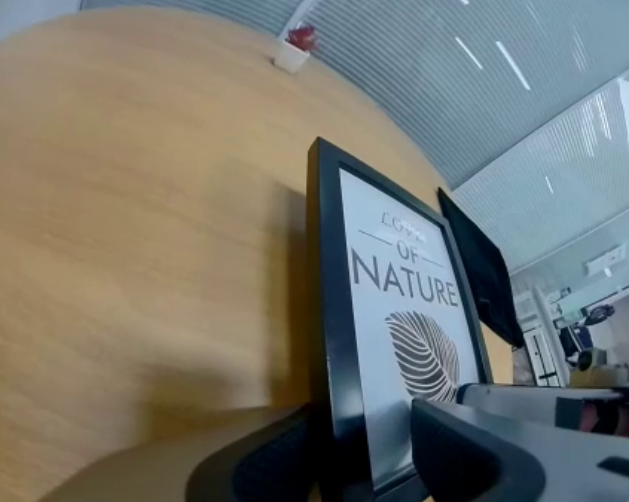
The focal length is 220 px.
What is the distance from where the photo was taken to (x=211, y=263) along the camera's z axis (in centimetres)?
12.4

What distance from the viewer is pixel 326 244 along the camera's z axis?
10.8 cm

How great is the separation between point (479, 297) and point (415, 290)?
8.57 inches

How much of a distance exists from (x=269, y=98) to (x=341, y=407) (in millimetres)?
339

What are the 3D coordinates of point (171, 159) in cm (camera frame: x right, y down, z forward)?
(-10.0, -6.6, 15.1)

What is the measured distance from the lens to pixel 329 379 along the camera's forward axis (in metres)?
0.08

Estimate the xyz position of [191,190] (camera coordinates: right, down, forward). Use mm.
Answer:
(-80, -40, 144)

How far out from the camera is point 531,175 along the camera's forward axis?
3.086 ft

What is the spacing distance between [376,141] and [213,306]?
1.410 ft

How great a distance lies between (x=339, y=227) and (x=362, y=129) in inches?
14.84

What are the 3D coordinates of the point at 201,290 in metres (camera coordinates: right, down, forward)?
(-0.058, 0.018, 0.112)

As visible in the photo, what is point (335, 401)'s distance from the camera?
0.242ft

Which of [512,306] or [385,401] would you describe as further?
[512,306]

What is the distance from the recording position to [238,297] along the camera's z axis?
11.9cm

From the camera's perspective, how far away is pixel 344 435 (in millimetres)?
67

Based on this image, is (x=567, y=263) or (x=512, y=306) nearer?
(x=512, y=306)

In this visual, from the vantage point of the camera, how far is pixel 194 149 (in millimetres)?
166

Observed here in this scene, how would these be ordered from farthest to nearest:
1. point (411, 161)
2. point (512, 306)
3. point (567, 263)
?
point (567, 263)
point (411, 161)
point (512, 306)

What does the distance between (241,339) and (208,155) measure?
140mm

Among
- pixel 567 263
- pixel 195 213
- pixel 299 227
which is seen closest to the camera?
pixel 195 213

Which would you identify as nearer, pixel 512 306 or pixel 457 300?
pixel 457 300

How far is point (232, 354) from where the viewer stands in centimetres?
10.1

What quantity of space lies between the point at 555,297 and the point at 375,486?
1869 mm
